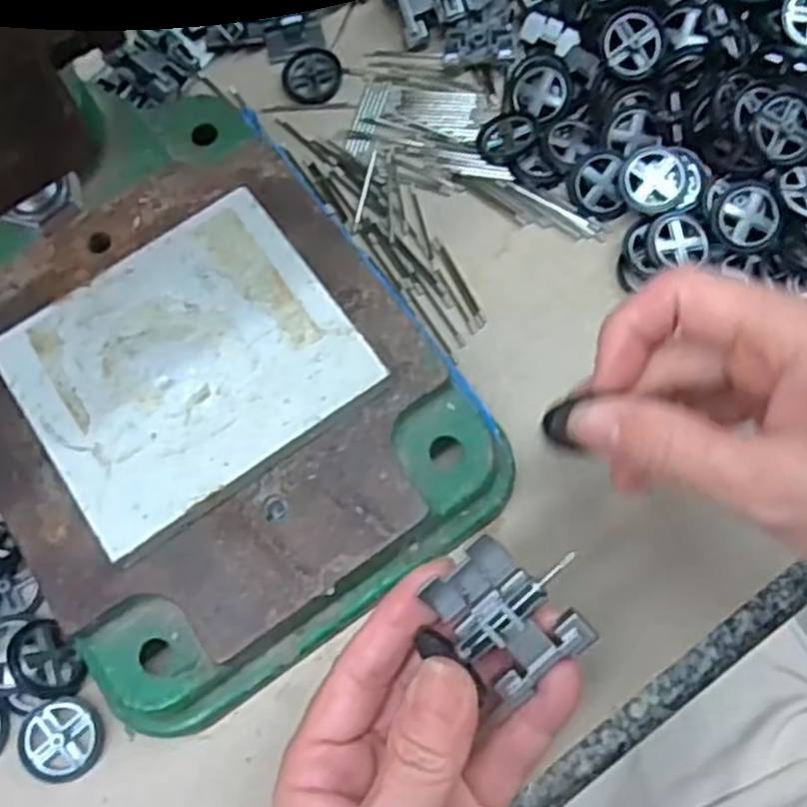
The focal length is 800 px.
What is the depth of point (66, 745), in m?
0.276
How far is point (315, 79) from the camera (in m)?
0.368
